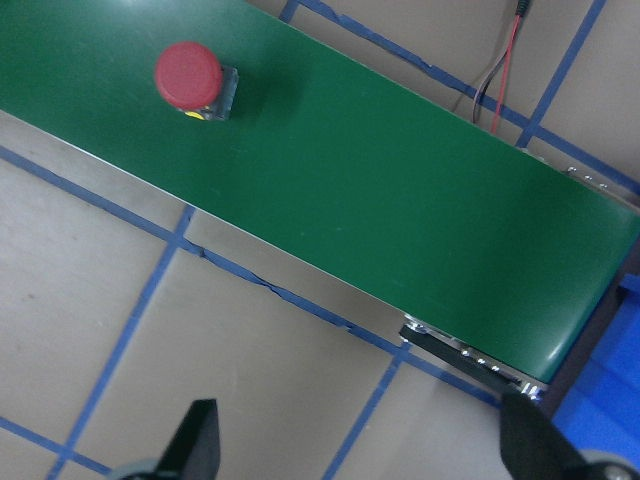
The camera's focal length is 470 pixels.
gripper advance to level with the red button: 141 mm
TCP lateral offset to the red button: left 95 mm
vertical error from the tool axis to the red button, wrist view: up 149 mm
